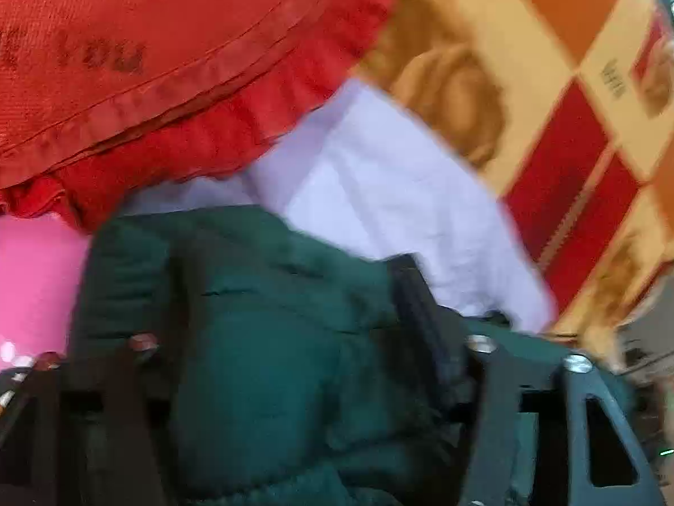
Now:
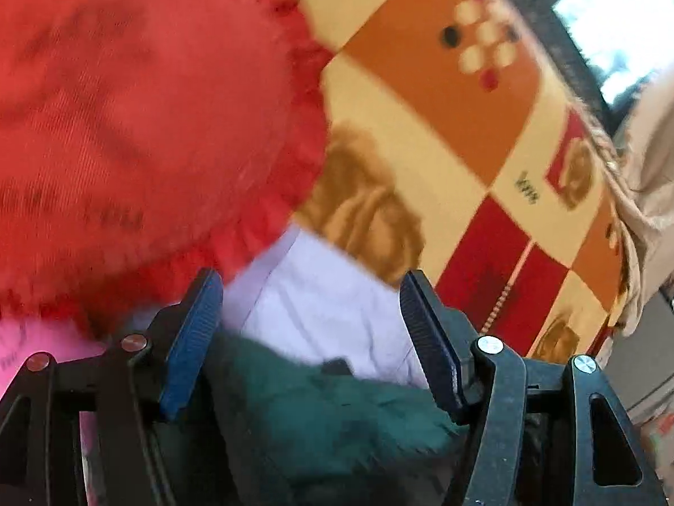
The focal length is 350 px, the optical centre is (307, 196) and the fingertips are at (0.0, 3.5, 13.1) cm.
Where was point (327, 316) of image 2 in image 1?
[395, 199]
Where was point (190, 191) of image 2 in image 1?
[212, 18]
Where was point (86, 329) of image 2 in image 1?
[73, 223]
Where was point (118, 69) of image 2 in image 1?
out of view
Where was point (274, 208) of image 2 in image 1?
[329, 55]
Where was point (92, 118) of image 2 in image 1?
out of view
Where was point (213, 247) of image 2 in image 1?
[247, 100]
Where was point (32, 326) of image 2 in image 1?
[4, 228]
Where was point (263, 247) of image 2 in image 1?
[315, 102]
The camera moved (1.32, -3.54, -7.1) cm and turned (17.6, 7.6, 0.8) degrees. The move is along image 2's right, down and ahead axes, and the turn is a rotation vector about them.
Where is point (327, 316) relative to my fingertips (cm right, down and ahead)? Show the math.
Match in image 1: (395, 199)
Lens distortion: small
Without the rotation = (395, 199) rotated by (-17.6, -7.6, -0.8) degrees = (351, 308)
Shift in x = 351 - 327 = 24 px
Pixels from centre = 351 - 307 = 44 px
Depth = (focal length × move right - pixels from centre × move ahead) / shift = (350 × 1.32 - 44 × (-7.1)) / 24 = (462 - (-312.4)) / 24 = 774.4 / 24 = 32.3 cm
Right of the camera ≈ 1.9 cm
Down from the camera ≈ 11.6 cm
Offset = (right, down, depth) - fingertips = (1.9, 11.6, 32.3) - (0.0, 3.5, 13.1) = (1.9, 8.1, 19.2) cm
Between the fingers? no
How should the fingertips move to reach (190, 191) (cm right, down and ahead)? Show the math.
Match in image 1: (212, 18)
Lens distortion: too large to triangulate
Estimated depth ≈ 24.2 cm
Right of the camera ≈ -8.4 cm
Down from the camera ≈ -0.3 cm
Offset = (right, down, depth) - fingertips = (-8.4, -0.3, 24.2) - (0.0, 3.5, 13.1) = (-8.4, -3.8, 11.1) cm
Between the fingers? no
